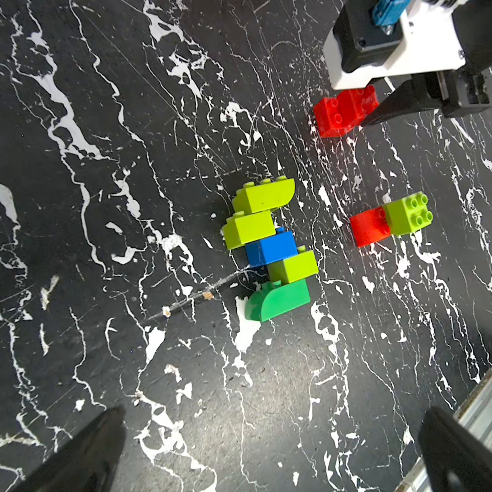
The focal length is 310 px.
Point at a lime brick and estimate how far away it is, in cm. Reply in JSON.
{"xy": [295, 268], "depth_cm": 24.8}
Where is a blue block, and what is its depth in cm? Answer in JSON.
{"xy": [277, 247], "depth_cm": 24.2}
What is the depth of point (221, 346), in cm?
24.3
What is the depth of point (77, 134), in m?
0.215
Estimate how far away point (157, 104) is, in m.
0.243
